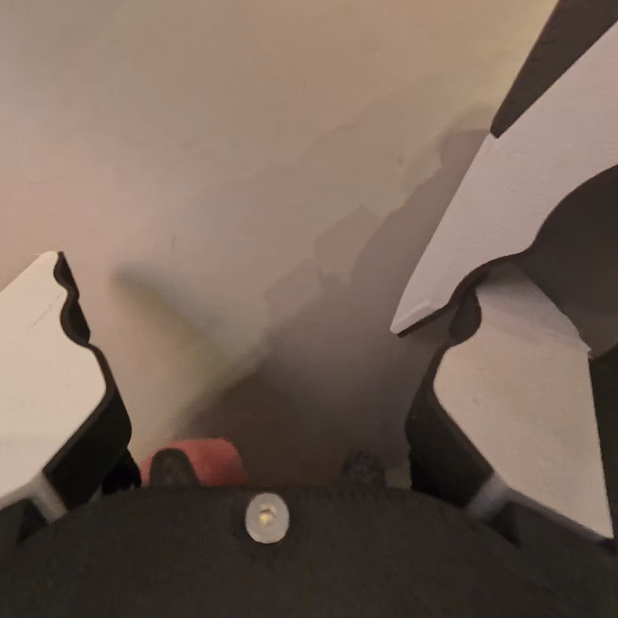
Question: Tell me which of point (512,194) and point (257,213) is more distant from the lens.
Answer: point (257,213)

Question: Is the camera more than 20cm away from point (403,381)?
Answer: no

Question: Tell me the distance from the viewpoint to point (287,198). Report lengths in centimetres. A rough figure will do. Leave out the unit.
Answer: 14

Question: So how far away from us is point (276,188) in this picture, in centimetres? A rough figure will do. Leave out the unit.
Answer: 14

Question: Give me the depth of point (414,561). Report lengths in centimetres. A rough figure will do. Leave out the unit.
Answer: 5

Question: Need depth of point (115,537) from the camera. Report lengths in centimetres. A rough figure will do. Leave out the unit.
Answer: 5

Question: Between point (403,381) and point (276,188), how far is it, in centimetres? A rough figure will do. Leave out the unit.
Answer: 9

